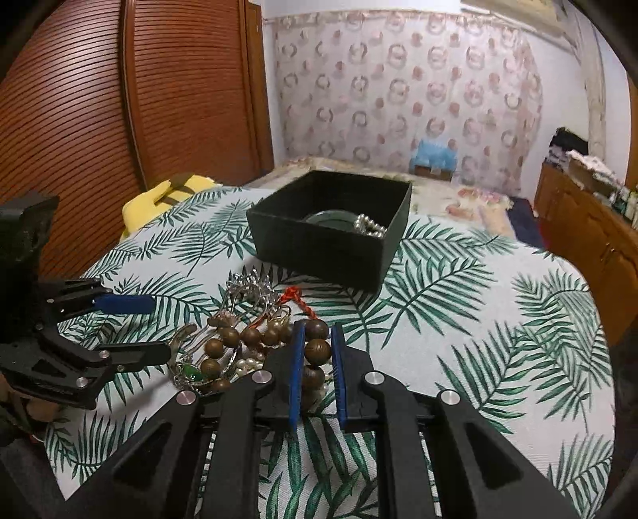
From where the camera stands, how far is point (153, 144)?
2.315 feet

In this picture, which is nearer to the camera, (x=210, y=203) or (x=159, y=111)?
(x=210, y=203)

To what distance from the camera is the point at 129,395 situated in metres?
0.131

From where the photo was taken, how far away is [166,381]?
0.145 metres

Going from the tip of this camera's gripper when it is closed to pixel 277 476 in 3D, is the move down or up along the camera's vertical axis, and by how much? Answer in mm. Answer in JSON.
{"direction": "down", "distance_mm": 78}

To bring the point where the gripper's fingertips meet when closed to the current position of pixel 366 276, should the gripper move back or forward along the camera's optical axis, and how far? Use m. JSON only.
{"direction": "forward", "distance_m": 0.062}

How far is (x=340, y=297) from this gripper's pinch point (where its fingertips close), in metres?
0.077

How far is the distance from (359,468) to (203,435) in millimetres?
91

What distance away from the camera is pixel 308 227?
189 mm

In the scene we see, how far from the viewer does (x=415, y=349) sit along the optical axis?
0.516 ft

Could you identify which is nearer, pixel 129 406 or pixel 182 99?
pixel 129 406

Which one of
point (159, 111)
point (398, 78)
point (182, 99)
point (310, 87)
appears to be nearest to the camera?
point (159, 111)

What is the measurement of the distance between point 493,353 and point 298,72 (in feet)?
7.834

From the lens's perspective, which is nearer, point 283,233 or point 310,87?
point 283,233

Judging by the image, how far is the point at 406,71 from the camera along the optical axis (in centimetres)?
135.8

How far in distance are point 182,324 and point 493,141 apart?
217.5 cm

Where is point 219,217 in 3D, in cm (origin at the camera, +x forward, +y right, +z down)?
(34.2, -14.7, -7.7)

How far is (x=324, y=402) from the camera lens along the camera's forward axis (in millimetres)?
135

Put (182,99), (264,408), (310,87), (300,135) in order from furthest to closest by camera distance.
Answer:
(300,135) > (310,87) > (182,99) > (264,408)

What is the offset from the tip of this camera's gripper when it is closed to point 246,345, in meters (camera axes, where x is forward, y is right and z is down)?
(0.022, -0.048, 0.014)

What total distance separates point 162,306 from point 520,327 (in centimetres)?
33.3

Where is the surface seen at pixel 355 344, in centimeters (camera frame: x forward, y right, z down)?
(16.7, 2.6, 5.3)

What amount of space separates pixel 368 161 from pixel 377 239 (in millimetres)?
2067

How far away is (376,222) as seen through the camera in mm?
283

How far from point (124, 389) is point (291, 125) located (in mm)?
2393

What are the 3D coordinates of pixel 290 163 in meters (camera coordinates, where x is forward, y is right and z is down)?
(1.390, -0.164, -0.644)

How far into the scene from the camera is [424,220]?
285mm
